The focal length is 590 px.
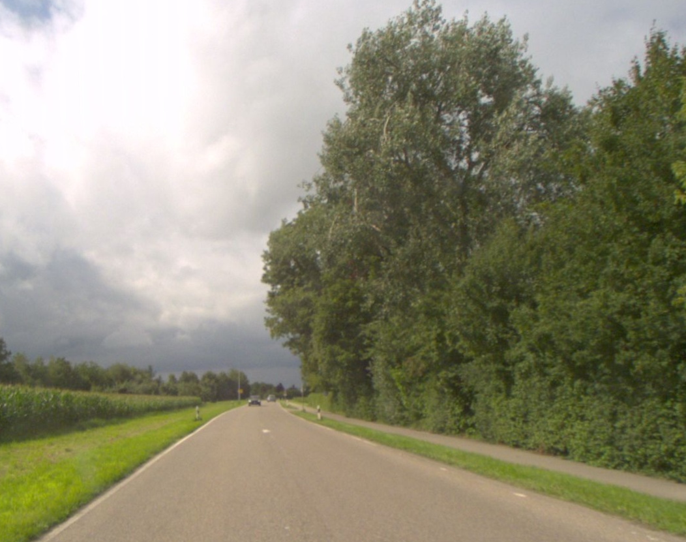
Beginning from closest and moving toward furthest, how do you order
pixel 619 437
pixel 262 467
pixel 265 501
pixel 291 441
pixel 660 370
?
pixel 265 501 < pixel 262 467 < pixel 660 370 < pixel 619 437 < pixel 291 441

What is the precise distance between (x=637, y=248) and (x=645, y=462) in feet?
16.2

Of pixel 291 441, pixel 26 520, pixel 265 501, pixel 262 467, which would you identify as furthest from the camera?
pixel 291 441

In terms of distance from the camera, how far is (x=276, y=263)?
55048mm

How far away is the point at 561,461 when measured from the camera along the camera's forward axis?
17637mm

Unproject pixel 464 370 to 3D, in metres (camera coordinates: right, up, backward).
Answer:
(4.99, -4.44, -26.86)

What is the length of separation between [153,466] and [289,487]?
15.5ft

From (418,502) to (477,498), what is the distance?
42.8 inches

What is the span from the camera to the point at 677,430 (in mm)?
14106

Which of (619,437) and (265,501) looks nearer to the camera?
(265,501)

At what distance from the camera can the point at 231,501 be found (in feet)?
27.6

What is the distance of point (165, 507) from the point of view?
7981mm

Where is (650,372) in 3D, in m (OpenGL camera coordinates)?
(6.05, -2.19, -13.32)

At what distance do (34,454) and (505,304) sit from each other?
53.4 ft

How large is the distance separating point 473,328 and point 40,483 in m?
16.2

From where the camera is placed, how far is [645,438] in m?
14.7

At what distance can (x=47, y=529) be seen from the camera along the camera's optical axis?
6302mm

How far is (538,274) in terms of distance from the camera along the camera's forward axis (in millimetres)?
22543

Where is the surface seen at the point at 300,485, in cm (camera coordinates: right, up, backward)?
(-76, -374, -1002)

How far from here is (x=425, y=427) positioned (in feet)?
106

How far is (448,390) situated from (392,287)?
6818 millimetres

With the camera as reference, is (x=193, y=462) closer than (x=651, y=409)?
Yes

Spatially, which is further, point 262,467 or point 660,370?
point 660,370
